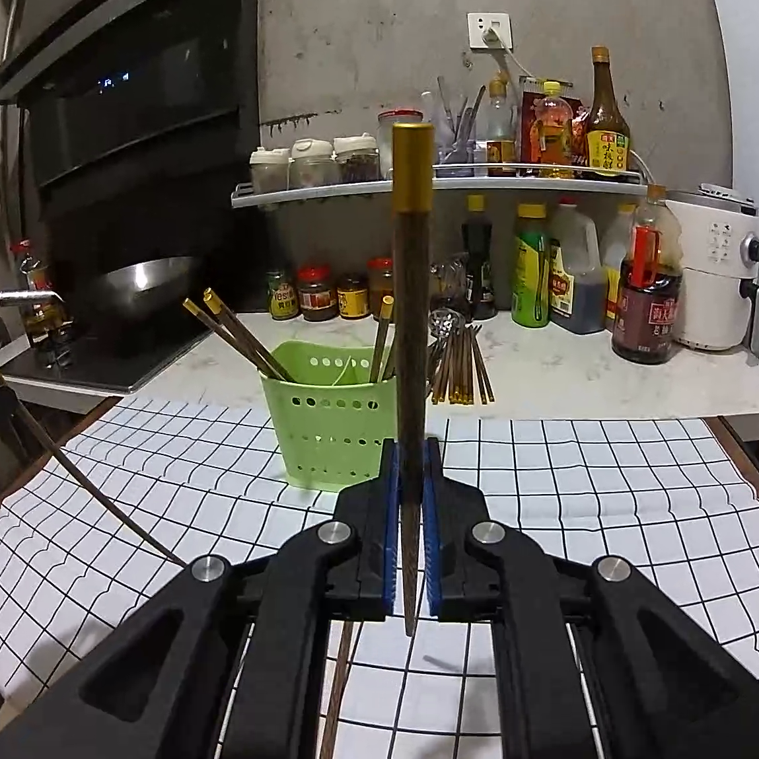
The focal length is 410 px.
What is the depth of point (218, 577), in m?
0.062
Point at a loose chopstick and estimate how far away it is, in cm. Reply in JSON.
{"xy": [337, 693], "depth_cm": 19.7}
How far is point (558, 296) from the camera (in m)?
0.755
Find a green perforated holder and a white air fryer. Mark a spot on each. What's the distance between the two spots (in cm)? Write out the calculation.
Green perforated holder: at (331, 413), depth ≈ 35.6 cm
White air fryer: at (721, 277), depth ≈ 55.4 cm
Gap in the image plane ≈ 64.6 cm
Depth gap = 55.4 − 35.6 = 19.8 cm
Distance = √(gap in the image plane² + depth gap²) = √(64.6² + 19.8²) = 67.6 cm
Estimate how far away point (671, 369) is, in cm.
58.5
